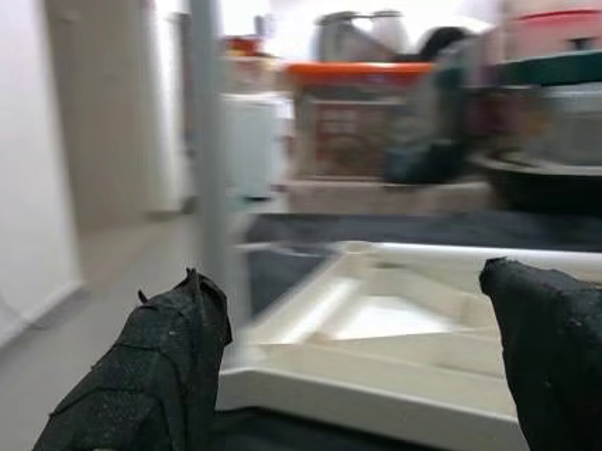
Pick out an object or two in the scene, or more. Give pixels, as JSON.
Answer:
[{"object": "tabletop", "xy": [427, 348]}]

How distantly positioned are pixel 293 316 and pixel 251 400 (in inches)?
4.44

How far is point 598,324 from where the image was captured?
7.2cm

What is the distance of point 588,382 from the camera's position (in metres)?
0.07

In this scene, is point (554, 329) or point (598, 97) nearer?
point (554, 329)

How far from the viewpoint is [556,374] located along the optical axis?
3.03 inches

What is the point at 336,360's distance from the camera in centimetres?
47.2

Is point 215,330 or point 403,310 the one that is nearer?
point 215,330

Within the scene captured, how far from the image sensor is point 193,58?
39.0 centimetres

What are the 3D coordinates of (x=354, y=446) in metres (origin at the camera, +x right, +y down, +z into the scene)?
(0.039, 0.160, 0.413)

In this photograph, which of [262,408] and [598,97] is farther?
[598,97]

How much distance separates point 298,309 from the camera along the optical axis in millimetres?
569

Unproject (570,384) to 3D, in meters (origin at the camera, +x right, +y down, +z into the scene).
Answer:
(0.035, 0.021, 0.073)

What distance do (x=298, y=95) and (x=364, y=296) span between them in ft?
2.44

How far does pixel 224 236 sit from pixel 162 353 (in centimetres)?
36.3

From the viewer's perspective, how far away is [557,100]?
2.950ft

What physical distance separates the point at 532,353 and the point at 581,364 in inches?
0.54

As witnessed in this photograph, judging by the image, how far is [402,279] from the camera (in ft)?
2.14
